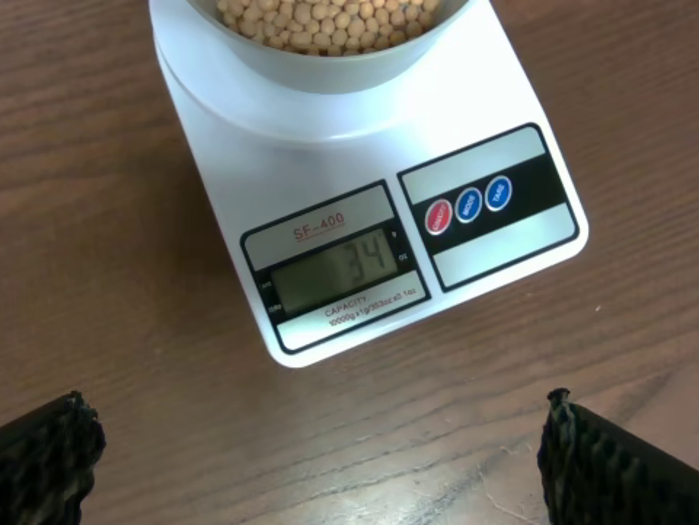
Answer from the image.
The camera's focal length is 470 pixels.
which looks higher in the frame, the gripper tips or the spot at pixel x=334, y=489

the gripper tips

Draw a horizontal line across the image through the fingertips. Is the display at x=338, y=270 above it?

yes

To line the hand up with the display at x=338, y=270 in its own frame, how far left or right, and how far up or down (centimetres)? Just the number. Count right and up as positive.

[0.7, -2.0]

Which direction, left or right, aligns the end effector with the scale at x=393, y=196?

right

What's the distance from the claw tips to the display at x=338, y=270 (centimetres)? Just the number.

11.3

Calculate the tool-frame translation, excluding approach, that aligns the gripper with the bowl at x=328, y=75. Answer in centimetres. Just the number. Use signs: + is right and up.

[0.2, 5.8]

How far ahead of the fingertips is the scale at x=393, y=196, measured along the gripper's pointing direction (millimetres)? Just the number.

128

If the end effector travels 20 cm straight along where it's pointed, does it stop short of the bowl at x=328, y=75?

no

